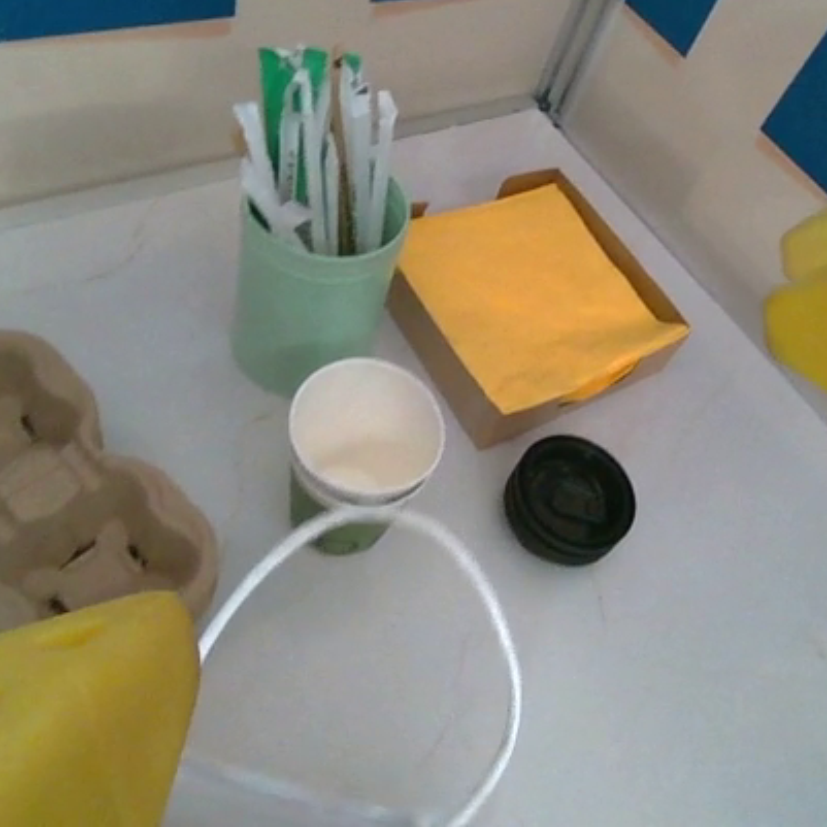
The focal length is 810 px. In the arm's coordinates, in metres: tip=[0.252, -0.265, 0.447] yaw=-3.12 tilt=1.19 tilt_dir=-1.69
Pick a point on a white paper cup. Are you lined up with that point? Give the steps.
White paper cup: pixel (368, 436)
Spot straight below the gripper: below the image
Offset right in the image ≈ 0.013 m
Offset up in the image ≈ 0.223 m
Image right, in the arm's axes = (cos(yaw), sin(yaw)) = (cos(-3.12), sin(-3.12)) = (-1.000, -0.022)
Image up, in the arm's axes = (-sin(yaw), cos(yaw)) = (0.022, -1.000)
Move = offset right · image right + offset up · image up = 0.013 · (-1.000, -0.022) + 0.223 · (0.022, -1.000) = (-0.008, -0.223) m
Goal = tip + move = (0.252, -0.265) + (-0.008, -0.223) = (0.244, -0.488) m
Length of the move = √((-0.008)² + (-0.223)²) = 0.223 m
Lined up (within 0.02 m)? 0.223 ≥ 0.02, so no
